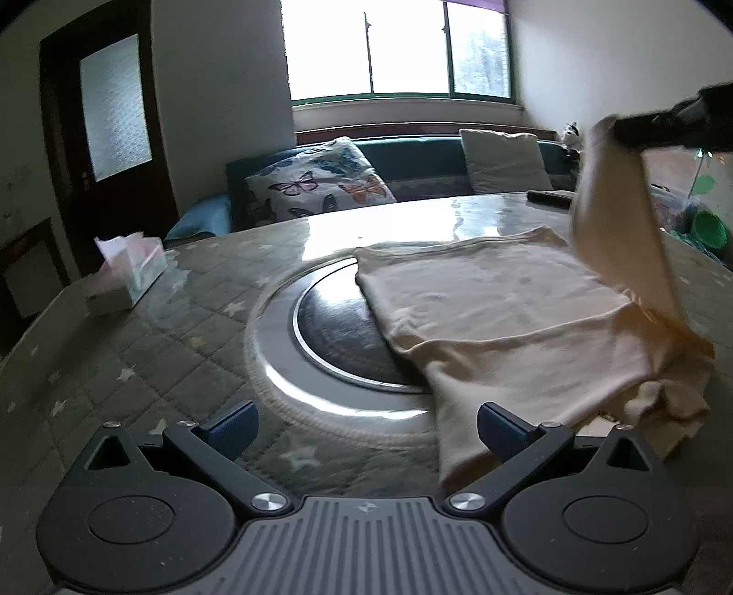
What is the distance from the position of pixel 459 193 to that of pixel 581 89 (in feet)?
4.611

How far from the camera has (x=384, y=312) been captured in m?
0.297

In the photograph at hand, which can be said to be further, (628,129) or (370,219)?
(370,219)

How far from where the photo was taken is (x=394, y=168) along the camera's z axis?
1.783m

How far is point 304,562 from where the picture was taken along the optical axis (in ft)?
0.145

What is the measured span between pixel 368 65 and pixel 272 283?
103.52 inches

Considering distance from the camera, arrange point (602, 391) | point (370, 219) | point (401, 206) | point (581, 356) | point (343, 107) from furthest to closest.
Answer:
point (343, 107) > point (401, 206) > point (370, 219) > point (581, 356) > point (602, 391)

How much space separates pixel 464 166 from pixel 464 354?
1.973 meters

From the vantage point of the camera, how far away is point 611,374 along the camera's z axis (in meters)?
0.191

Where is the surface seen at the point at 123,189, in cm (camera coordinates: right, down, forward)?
(-158.4, -85.7, 164.8)

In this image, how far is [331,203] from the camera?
4.759 ft

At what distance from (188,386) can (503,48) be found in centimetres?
348.9

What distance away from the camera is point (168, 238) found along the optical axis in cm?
108.0

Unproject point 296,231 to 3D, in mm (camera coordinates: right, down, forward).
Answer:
(-115, -143, 519)

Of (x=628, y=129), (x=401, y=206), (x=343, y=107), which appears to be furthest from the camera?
(x=343, y=107)

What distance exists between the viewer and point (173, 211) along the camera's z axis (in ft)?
5.649

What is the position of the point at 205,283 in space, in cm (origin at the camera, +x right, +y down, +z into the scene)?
(-20.8, -4.9, 39.4)

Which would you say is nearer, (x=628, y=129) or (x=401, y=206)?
(x=628, y=129)

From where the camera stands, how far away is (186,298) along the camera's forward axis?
36.5cm

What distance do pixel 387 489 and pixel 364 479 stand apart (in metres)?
0.014

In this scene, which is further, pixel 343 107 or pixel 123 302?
pixel 343 107

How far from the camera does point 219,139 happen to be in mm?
1574

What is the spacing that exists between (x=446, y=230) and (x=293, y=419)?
367mm
